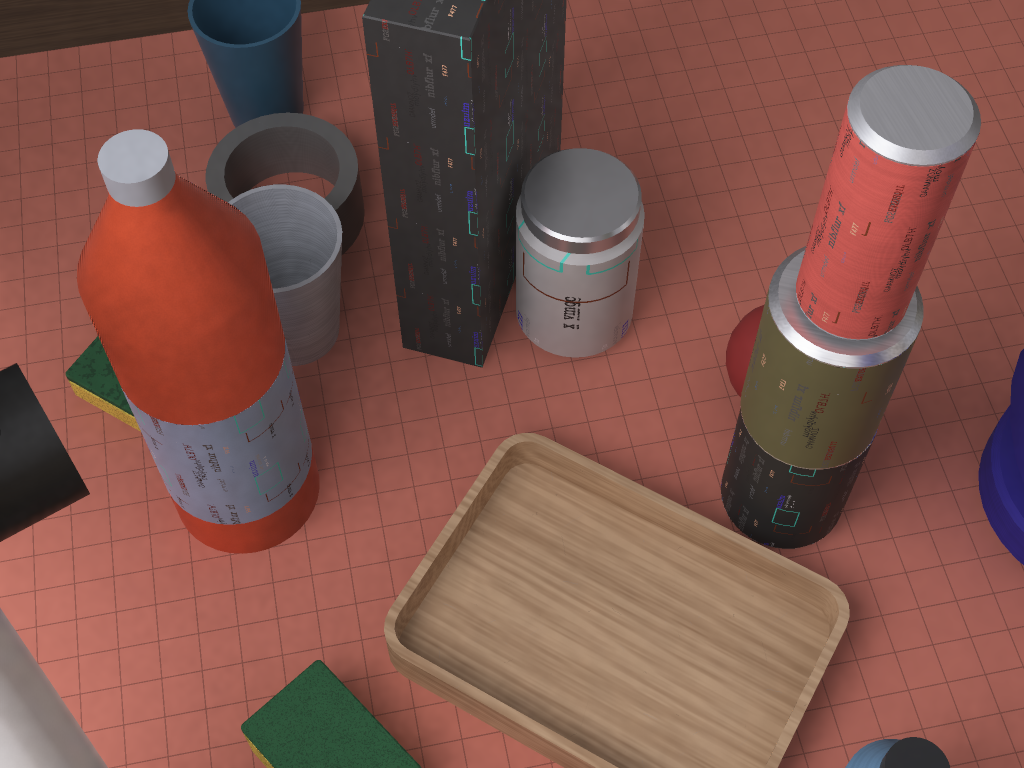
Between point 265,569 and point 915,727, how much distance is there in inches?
15.11

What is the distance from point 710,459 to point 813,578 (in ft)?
0.359

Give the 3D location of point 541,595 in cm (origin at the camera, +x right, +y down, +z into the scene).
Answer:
(1.7, 12.4, 84.5)

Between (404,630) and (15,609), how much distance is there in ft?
0.750

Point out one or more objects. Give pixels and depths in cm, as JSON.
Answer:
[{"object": "jar", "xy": [577, 251], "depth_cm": 83.5}]

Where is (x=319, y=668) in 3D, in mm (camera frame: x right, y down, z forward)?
(-104, 154, 783)

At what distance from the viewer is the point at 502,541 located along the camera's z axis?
33.98 inches

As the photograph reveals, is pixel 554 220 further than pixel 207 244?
Yes

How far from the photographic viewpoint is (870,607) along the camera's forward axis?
0.844 metres

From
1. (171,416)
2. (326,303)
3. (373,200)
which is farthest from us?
(373,200)

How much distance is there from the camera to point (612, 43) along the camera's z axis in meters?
1.078

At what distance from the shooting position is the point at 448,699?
2.662 ft

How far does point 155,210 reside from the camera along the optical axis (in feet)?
2.067

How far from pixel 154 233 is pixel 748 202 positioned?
19.22 inches

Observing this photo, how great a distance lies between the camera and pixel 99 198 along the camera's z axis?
1003 mm

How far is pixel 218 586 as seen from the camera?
852 mm

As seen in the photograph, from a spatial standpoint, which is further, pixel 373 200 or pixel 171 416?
pixel 373 200

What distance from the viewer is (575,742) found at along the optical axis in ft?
2.624
